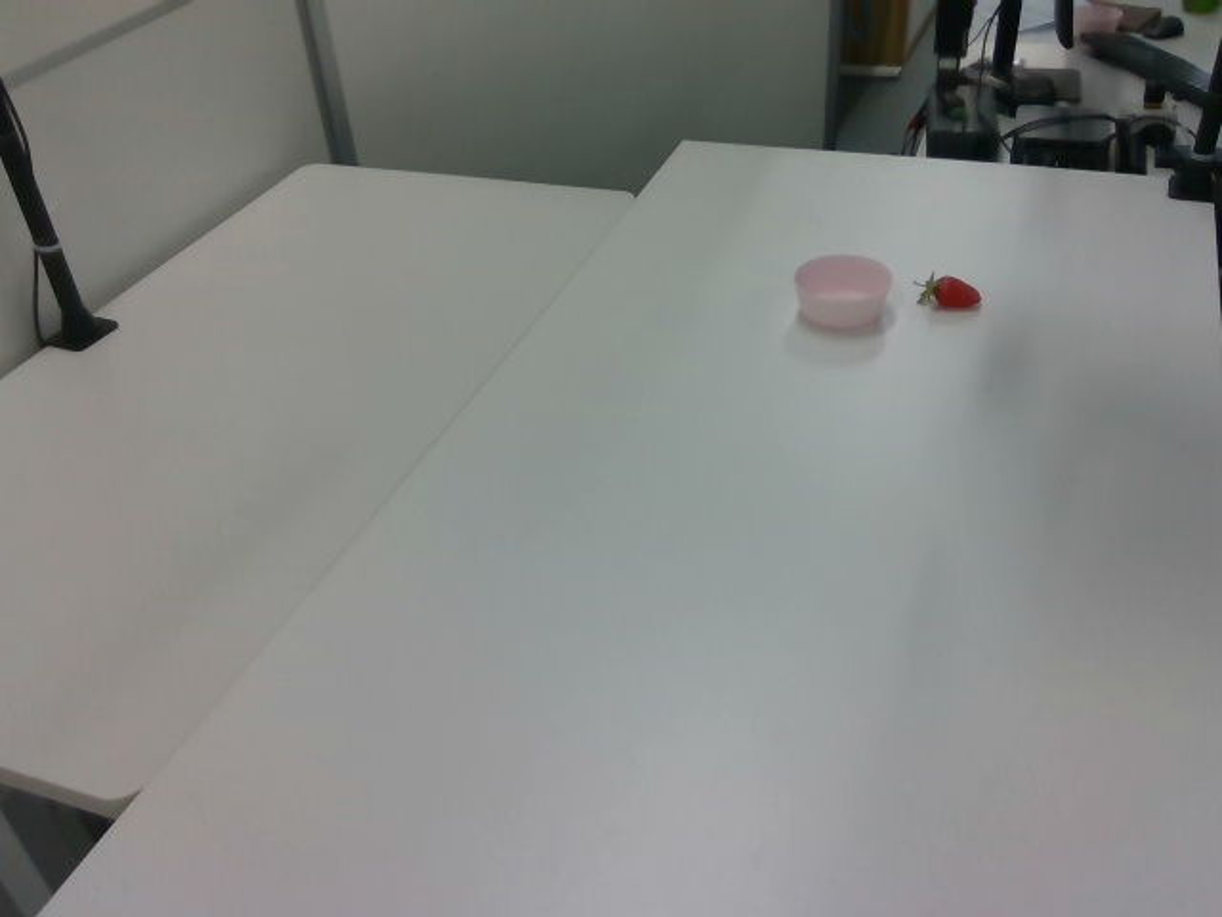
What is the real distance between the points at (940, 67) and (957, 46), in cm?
3.6
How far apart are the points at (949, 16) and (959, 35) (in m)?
0.02
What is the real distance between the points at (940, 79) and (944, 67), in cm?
1.2
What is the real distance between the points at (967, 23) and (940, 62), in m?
0.04
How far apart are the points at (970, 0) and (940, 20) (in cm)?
5.1
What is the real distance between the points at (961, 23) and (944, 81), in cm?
6.7
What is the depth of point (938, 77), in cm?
118.2
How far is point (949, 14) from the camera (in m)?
1.12
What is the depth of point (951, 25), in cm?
112.6
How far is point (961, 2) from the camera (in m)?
1.11
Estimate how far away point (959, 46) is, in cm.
113.3
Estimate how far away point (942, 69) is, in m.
1.17
